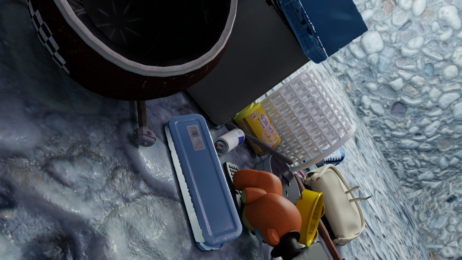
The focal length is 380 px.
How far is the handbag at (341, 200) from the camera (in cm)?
101.2
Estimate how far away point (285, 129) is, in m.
1.081
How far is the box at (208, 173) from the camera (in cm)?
57.0
